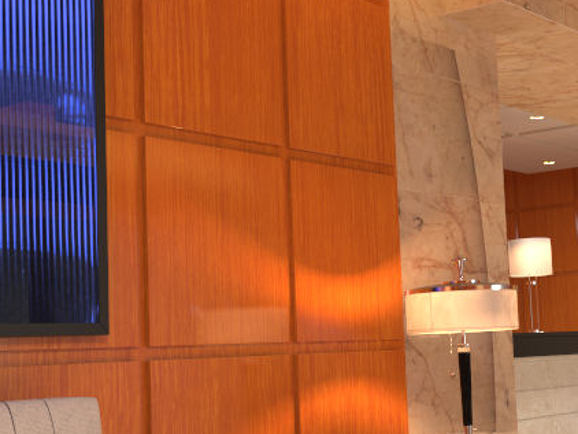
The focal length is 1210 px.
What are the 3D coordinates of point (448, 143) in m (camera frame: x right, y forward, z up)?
(0.80, 6.07, 0.37)

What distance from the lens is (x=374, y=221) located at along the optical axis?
544 cm

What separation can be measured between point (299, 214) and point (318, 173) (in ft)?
0.75

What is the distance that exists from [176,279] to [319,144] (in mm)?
1050

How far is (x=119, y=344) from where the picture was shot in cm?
424

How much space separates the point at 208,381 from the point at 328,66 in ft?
5.05

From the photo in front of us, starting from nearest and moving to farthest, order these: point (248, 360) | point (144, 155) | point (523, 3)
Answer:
point (144, 155) < point (248, 360) < point (523, 3)

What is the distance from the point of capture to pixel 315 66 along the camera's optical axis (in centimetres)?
522

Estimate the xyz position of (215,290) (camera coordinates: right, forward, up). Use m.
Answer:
(-0.27, 4.62, -0.28)

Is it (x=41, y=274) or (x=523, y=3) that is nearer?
(x=41, y=274)

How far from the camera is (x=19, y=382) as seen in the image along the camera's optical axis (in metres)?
3.91

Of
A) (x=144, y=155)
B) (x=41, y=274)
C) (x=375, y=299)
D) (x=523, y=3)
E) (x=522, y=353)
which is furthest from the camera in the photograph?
(x=522, y=353)

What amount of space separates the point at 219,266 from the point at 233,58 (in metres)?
0.83

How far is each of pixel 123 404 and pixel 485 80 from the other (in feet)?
9.98

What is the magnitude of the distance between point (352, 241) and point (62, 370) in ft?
5.44

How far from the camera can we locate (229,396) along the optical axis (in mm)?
4618

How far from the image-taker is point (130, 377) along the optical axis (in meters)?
4.26

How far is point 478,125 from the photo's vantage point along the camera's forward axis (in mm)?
6314

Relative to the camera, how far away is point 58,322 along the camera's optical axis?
3.98m

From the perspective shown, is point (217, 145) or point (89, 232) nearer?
point (89, 232)

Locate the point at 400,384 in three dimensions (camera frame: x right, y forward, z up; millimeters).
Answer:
(504, 5460, -754)

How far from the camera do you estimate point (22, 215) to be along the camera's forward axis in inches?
154

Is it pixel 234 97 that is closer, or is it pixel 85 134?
pixel 85 134
